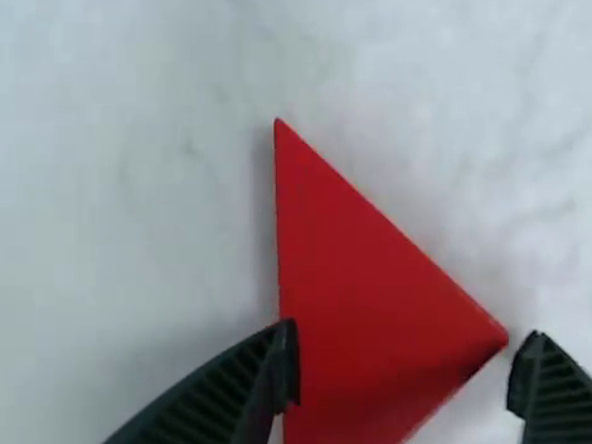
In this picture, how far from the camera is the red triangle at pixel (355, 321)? Roughly 4.7 inches
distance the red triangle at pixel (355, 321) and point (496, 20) Roughly 2.8 inches
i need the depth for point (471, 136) Roughly 4.9 inches
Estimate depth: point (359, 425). Roughly 4.7 inches
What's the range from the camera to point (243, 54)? Roughly 5.3 inches
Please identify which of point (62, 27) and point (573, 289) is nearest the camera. Point (573, 289)
